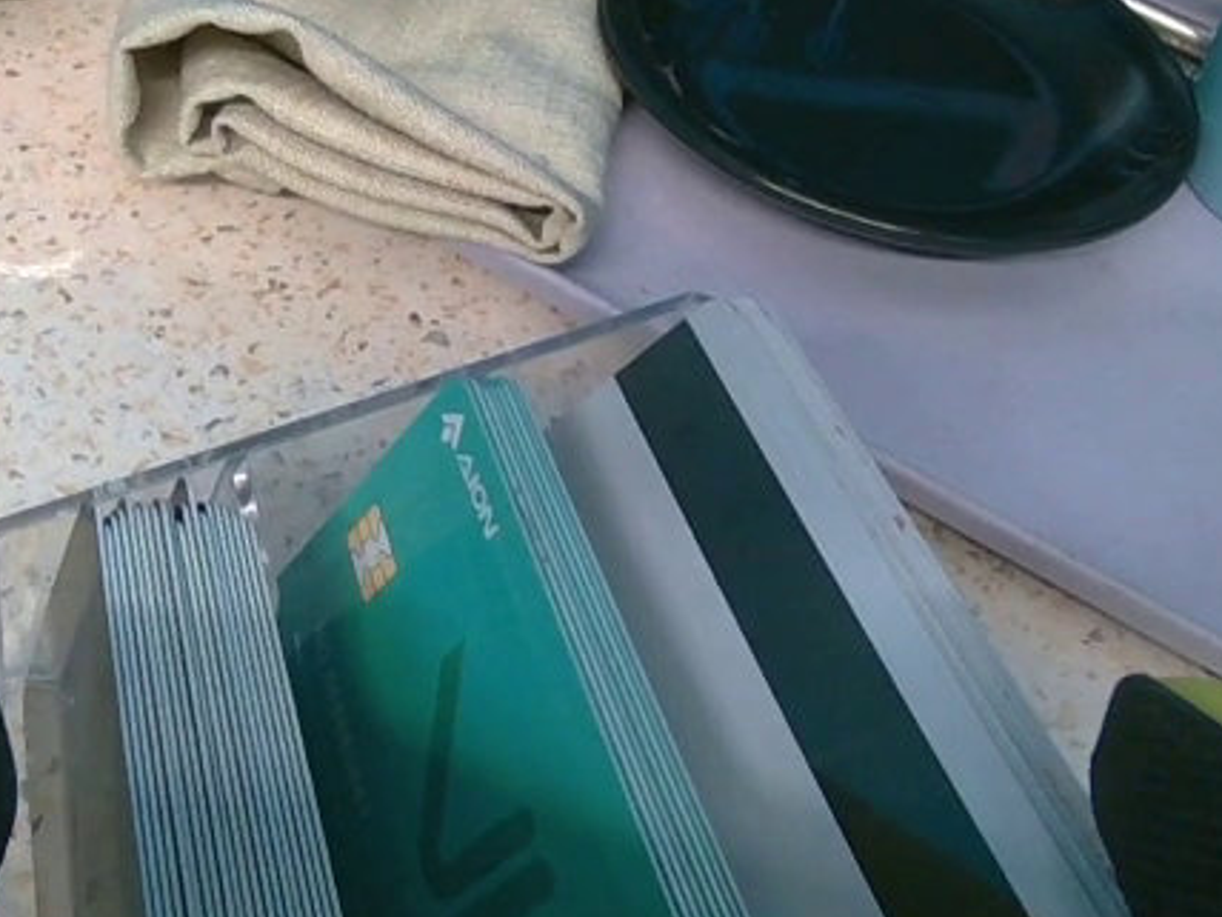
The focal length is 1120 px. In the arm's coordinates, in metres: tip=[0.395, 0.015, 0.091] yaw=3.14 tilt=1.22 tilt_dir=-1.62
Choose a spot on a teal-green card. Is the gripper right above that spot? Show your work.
Teal-green card: pixel (495, 875)
Spot straight below the gripper: (523, 841)
Gap right in the picture ≈ -0.002 m
Gap up in the picture ≈ -0.001 m
Picture right, in the arm's axes = (cos(yaw), sin(yaw)) = (cos(3.14), sin(3.14)) = (-1.000, 0.002)
Picture up, in the arm's axes = (-sin(yaw), cos(yaw)) = (-0.002, -1.000)
Move = gap right * picture right + gap up * picture up = -0.002 * (-1.000, 0.002) + (-0.001) * (-0.002, -1.000) = (0.002, 0.001) m
Target = tip + move = (0.395, 0.015) + (0.002, 0.001) = (0.397, 0.016) m
Distance to move = sqrt(0.002^2 + 0.001^2) = 0.002 m
Lined up (within 0.02 m)? 0.002 < 0.02, so yes
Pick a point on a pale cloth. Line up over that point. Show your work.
Pale cloth: pixel (458, 118)
Spot straight below the gripper: (523, 841)
Gap right in the picture ≈ -0.011 m
Gap up in the picture ≈ 0.140 m
Picture right, in the arm's axes = (cos(yaw), sin(yaw)) = (cos(3.14), sin(3.14)) = (-1.000, 0.002)
Picture up, in the arm's axes = (-sin(yaw), cos(yaw)) = (-0.002, -1.000)
Move = gap right * picture right + gap up * picture up = -0.011 * (-1.000, 0.002) + 0.140 * (-0.002, -1.000) = (0.011, -0.140) m
Target = tip + move = (0.395, 0.015) + (0.011, -0.140) = (0.406, -0.125) m
Distance to move = sqrt(0.011^2 + (-0.140)^2) = 0.140 m
Lined up already (within 0.02 m)? 0.140 >= 0.02, so no
